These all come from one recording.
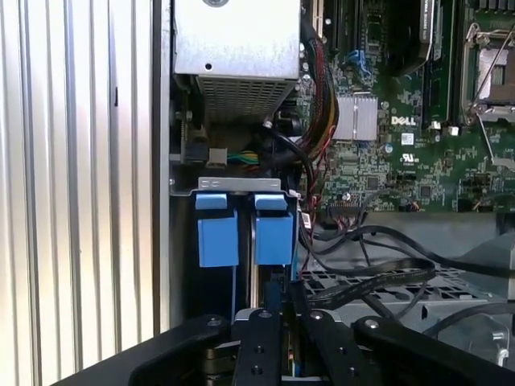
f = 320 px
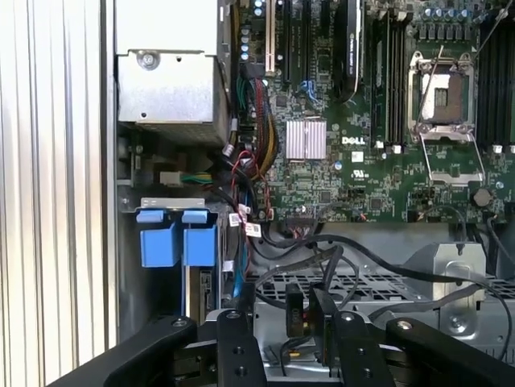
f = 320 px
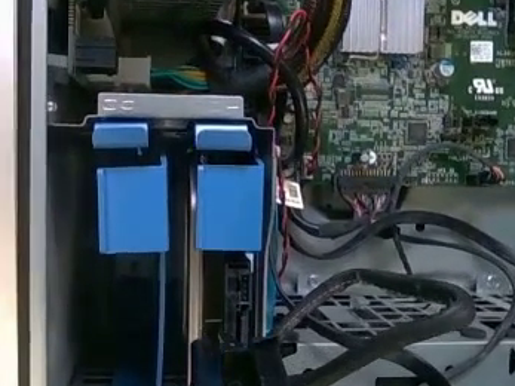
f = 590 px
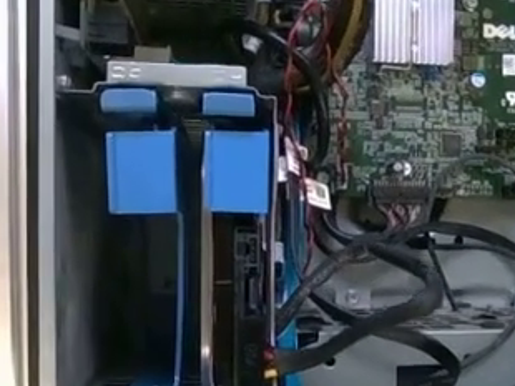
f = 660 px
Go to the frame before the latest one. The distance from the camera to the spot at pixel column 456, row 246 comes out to 35.1 cm.
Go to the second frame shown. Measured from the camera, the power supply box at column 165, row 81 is 20.8 cm away.
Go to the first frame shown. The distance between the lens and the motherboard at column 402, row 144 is 32.0 cm.
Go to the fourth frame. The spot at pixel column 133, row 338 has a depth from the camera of 34.3 cm.
